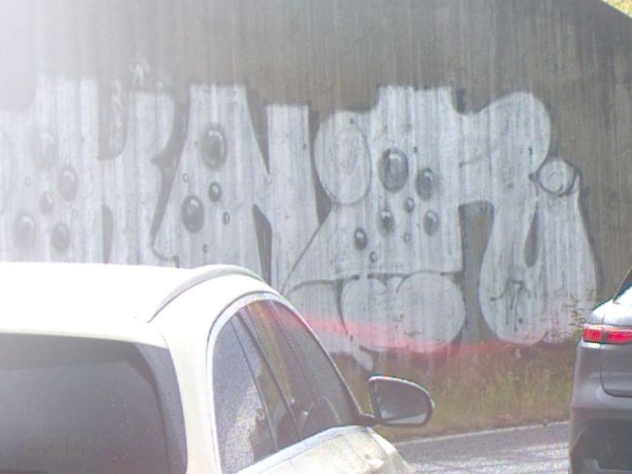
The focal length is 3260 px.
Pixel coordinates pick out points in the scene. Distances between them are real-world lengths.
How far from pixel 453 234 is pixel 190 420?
16805mm

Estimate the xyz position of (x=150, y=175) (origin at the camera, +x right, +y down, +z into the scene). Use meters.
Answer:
(-1.08, -0.40, 21.34)

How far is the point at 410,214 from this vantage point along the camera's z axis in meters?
23.3

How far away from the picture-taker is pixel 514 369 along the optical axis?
2390 centimetres

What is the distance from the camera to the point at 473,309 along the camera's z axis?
77.9 ft

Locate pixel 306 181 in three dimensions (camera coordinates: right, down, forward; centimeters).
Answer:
(-6, -38, 2254)

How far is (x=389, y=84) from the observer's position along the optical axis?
23306mm

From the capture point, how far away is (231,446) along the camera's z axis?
23.4 feet

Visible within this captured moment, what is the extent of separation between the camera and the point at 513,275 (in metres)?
24.2

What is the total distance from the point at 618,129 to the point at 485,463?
6.88m

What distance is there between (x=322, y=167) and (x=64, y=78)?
2.63m

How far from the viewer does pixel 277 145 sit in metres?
22.4

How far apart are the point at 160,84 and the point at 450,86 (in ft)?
10.1

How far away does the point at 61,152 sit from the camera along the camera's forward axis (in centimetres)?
2055

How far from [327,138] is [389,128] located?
2.22 ft

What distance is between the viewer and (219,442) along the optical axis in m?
7.03

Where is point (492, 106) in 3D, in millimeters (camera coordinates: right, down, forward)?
(1292, -948, 24013)
